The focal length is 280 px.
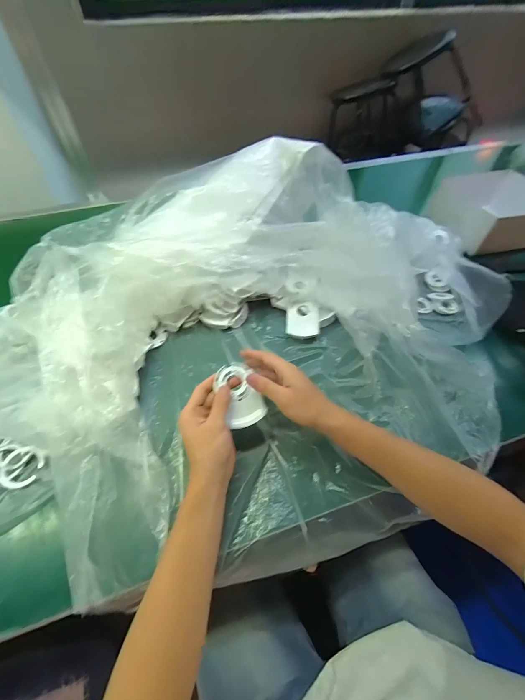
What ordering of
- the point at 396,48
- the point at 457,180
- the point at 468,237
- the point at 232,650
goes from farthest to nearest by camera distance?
the point at 396,48 > the point at 457,180 > the point at 468,237 > the point at 232,650

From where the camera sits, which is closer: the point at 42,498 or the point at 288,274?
the point at 42,498

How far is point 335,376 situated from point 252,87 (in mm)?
2155

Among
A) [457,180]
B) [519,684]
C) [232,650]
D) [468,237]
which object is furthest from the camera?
[457,180]

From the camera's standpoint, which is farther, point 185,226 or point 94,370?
point 185,226

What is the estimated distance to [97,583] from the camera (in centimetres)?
31.0

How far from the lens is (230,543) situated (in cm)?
33.6

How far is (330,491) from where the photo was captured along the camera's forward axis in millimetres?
364

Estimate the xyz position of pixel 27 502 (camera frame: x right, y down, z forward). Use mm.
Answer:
(-302, 196, 363)

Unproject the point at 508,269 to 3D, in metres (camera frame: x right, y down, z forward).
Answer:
(0.638, -0.210, 0.733)

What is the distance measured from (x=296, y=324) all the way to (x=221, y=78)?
6.926ft

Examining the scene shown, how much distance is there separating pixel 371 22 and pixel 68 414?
1.993 m

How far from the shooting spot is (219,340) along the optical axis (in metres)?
0.509

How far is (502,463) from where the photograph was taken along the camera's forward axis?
1.267 meters

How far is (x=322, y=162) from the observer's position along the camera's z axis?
1.687 ft

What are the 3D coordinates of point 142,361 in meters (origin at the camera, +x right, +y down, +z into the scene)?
(-0.196, 0.018, 0.462)

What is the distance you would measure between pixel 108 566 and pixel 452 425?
1.582 ft

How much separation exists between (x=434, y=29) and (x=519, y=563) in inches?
72.30

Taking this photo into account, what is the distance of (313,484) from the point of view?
366mm

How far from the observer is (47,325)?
39.0 centimetres

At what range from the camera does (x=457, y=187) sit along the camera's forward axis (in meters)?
0.898

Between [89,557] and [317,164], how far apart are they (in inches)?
26.44

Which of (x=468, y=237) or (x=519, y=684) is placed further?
(x=468, y=237)
